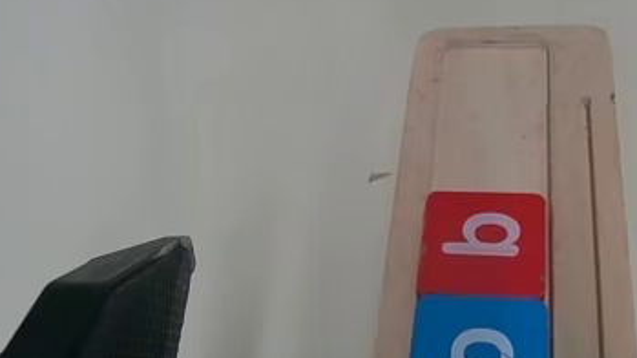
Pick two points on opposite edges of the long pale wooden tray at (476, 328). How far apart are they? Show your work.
Real size ≈ 5.8 cm
Endpoints: (380, 328), (632, 328)
Apparent size = 632 − 380 = 252 px
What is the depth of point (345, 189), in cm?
20.5
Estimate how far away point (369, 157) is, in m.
0.21
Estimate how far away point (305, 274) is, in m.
0.19
